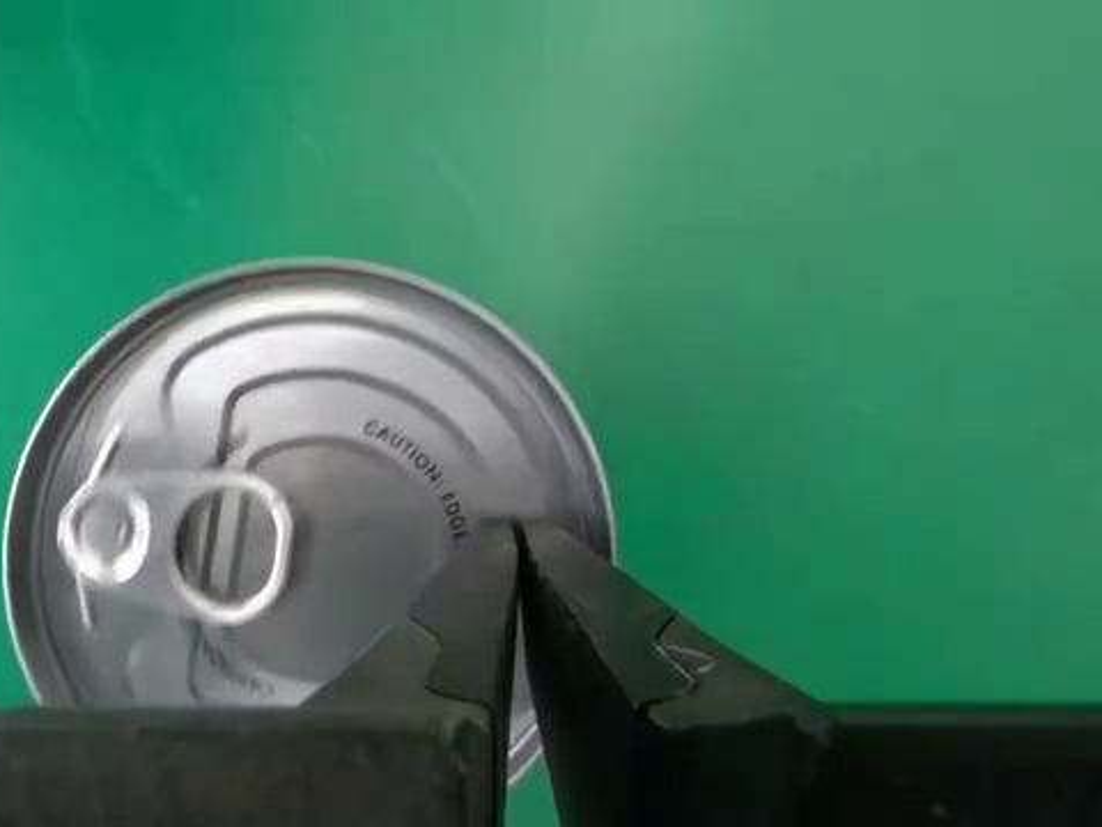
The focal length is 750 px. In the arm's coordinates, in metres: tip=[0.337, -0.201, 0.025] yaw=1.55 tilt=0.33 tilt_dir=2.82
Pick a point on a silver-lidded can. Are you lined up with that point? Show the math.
Silver-lidded can: pixel (311, 511)
Where the gripper would land: (492, 520)
Error right in the picture ≈ -0.031 m
Error up in the picture ≈ 0.006 m
Picture right, in the arm's axes = (cos(yaw), sin(yaw)) = (cos(1.55), sin(1.55)) = (0.021, 1.000)
Picture up, in the arm's axes = (-sin(yaw), cos(yaw)) = (-1.000, 0.021)
Move = error right × picture right + error up × picture up = -0.031 × (0.021, 1.000) + 0.006 × (-1.000, 0.021) = (-0.007, -0.031) m
Target = tip + move = (0.337, -0.201) + (-0.007, -0.031) = (0.330, -0.232) m
Length of the move = √((-0.007)² + (-0.031)²) = 0.032 m
Lined up (within 0.02 m)? 0.032 ≥ 0.02, so no
